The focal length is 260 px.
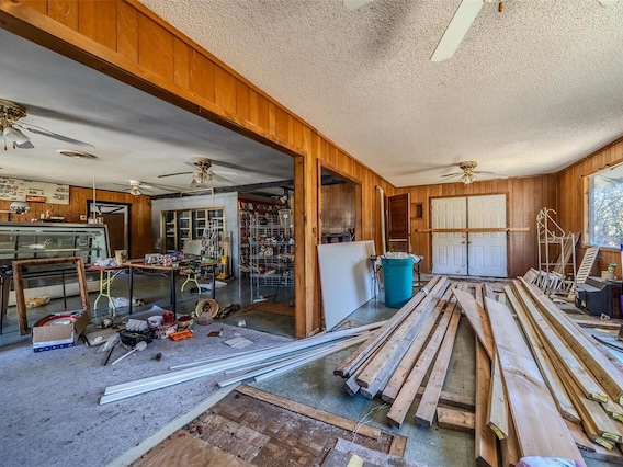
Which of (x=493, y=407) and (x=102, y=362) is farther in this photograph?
(x=102, y=362)

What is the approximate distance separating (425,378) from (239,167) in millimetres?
4750

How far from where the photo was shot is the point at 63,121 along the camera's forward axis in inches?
121

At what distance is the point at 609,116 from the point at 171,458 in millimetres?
5290

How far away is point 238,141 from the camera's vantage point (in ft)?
12.4

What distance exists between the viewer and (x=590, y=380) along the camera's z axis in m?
1.77

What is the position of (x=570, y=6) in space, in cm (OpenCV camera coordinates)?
(152, -133, 151)

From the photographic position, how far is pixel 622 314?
3503 millimetres

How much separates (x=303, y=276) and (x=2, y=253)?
16.3ft

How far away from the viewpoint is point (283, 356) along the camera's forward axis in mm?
2569

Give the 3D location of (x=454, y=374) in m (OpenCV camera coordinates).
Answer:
(1.25, 1.23, 2.26)

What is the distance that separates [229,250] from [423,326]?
584 centimetres

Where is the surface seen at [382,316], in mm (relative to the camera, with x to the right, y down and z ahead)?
(1058, 1232, 3885)

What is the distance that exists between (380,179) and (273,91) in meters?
4.36

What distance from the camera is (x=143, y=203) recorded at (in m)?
8.93

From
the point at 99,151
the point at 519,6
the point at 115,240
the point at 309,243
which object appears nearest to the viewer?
the point at 519,6

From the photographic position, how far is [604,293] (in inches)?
143

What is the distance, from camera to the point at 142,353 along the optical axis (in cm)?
275

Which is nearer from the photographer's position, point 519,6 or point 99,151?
point 519,6

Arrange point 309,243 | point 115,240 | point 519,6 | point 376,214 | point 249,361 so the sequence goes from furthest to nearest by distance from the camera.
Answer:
1. point 115,240
2. point 376,214
3. point 309,243
4. point 249,361
5. point 519,6

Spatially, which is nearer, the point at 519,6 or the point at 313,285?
the point at 519,6

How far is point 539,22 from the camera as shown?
5.34 feet

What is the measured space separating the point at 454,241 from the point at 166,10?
7632 mm
